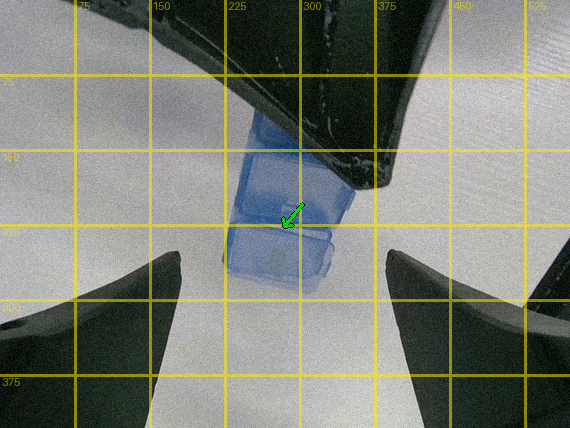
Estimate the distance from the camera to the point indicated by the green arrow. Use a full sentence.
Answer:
The point indicated by the green arrow has a depth from the camera of 0.125 m.
